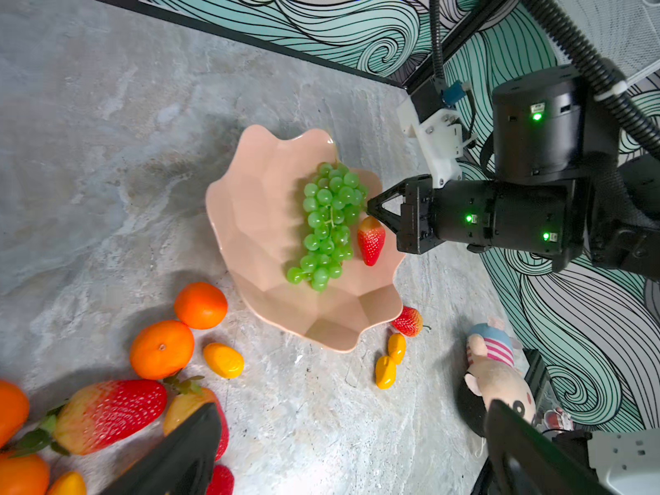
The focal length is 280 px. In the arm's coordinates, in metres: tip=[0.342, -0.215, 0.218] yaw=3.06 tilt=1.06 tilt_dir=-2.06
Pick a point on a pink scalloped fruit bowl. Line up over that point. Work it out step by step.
Pink scalloped fruit bowl: at (259, 205)
Where the gripper would land: (211, 410)
Offset right in the image ≈ 0.004 m
Offset up in the image ≈ 0.193 m
Image right, in the arm's axes = (cos(yaw), sin(yaw)) = (cos(3.06), sin(3.06)) = (-0.997, 0.082)
Image up, in the arm's axes = (-sin(yaw), cos(yaw)) = (-0.082, -0.997)
Move = offset right * image right + offset up * image up = 0.004 * (-0.997, 0.082) + 0.193 * (-0.082, -0.997) = (-0.020, -0.192) m
Target = tip + move = (0.342, -0.215) + (-0.020, -0.192) = (0.322, -0.407) m
Length of the move = sqrt((-0.020)^2 + (-0.192)^2) = 0.193 m
Lined up before the move (within 0.02 m)? 0.193 >= 0.02, so no
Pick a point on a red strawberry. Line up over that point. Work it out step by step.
Red strawberry: at (371, 244)
Where the gripper would land: (211, 410)
Offset right in the image ≈ 0.143 m
Offset up in the image ≈ 0.175 m
Image right, in the arm's axes = (cos(yaw), sin(yaw)) = (cos(3.06), sin(3.06)) = (-0.997, 0.082)
Image up, in the arm's axes = (-sin(yaw), cos(yaw)) = (-0.082, -0.997)
Move = offset right * image right + offset up * image up = 0.143 * (-0.997, 0.082) + 0.175 * (-0.082, -0.997) = (-0.157, -0.163) m
Target = tip + move = (0.342, -0.215) + (-0.157, -0.163) = (0.185, -0.378) m
Length of the move = sqrt((-0.157)^2 + (-0.163)^2) = 0.226 m
Lined up before the move (within 0.02 m)? 0.226 >= 0.02, so no
